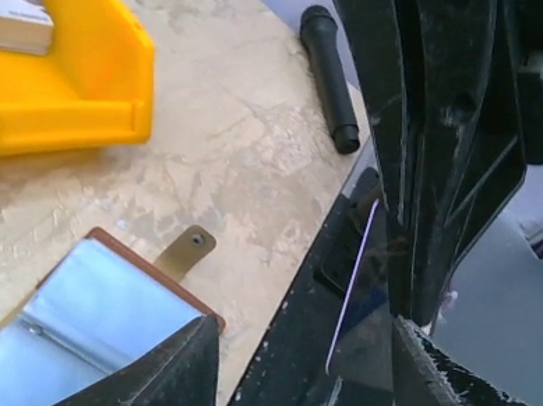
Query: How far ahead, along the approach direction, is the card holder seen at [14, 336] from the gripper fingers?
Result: About 6.1cm
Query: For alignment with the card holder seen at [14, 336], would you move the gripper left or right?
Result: Left
